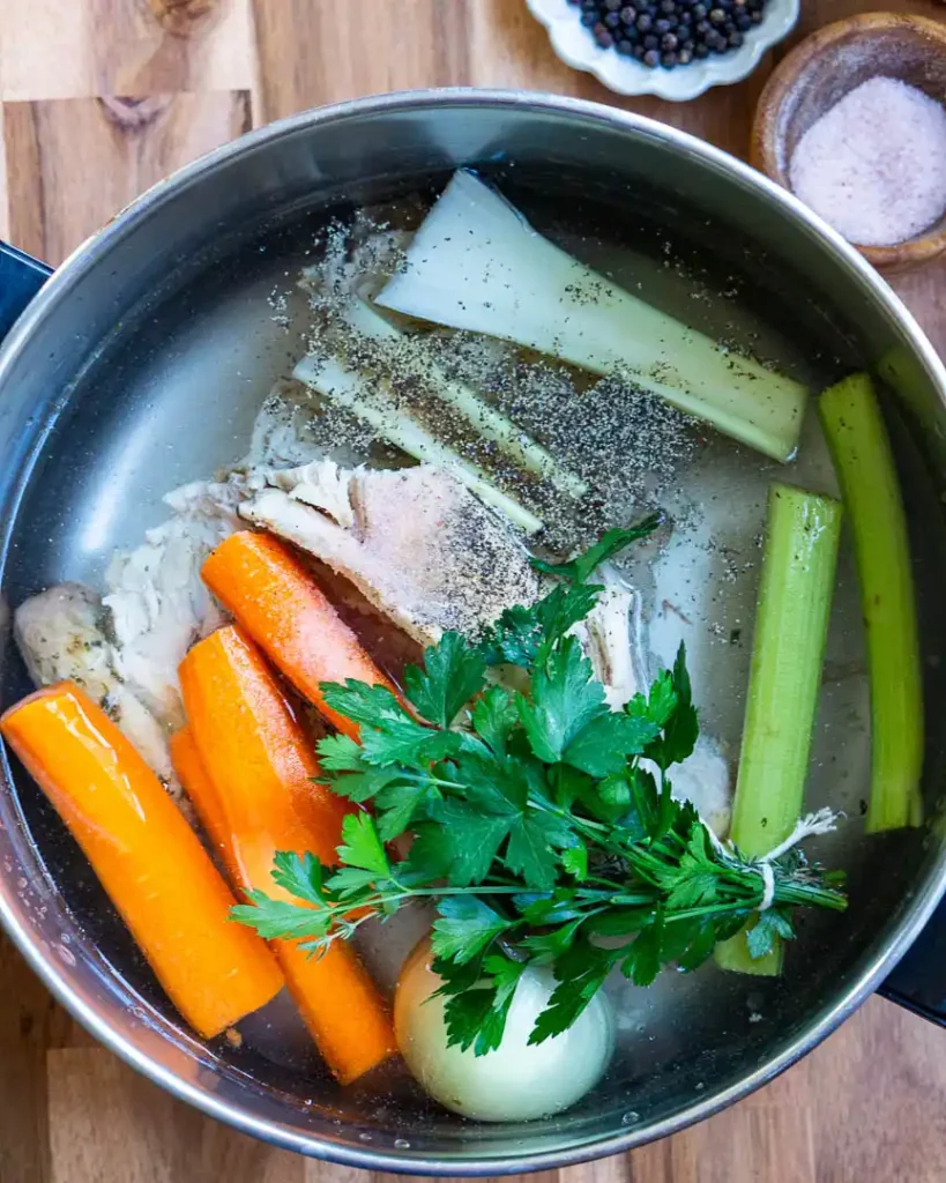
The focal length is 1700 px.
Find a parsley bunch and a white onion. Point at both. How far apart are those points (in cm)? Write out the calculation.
Parsley bunch: at (527, 825), depth ≈ 49.1 cm
White onion: at (512, 1062), depth ≈ 53.6 cm
Gap in the image plane ≈ 8.1 cm
Depth gap = 53.6 - 49.1 = 4.5 cm
Distance = √(gap in the image plane² + depth gap²) = √(8.1² + 4.5²) = 9.3 cm
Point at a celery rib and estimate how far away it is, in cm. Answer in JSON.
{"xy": [783, 683], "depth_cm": 56.4}
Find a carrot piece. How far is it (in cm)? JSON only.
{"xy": [277, 823], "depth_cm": 55.1}
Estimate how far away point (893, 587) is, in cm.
57.0
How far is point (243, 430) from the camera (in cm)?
59.7
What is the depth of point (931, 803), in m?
0.56
